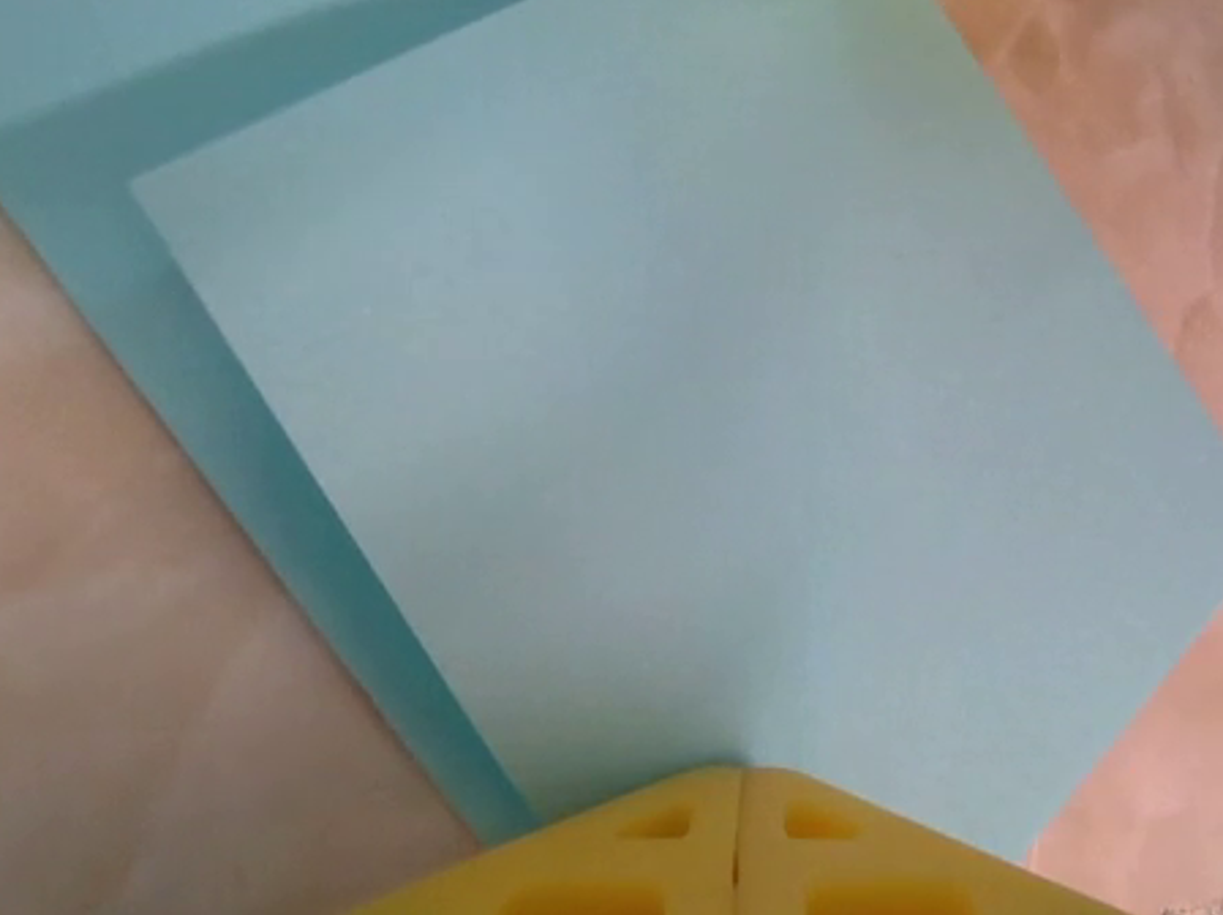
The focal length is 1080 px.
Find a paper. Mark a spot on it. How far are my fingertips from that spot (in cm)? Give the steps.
Where the fingertips would meet: pixel (735, 825), depth ≈ 9.4 cm
Paper: pixel (674, 314), depth ≈ 10.0 cm
Forward = object depth - fingertip depth = 10.0 - 9.4 = 0.6 cm
Right of the fingertips ≈ -0.6 cm
Down from the fingertips ≈ -4.5 cm
Total distance = √(forward² + right² + down²) = √(0.6² + (-0.6)² + (-4.5)²) = 4.6 cm
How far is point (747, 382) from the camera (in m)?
0.103
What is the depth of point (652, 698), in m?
0.093
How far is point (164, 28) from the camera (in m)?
0.089
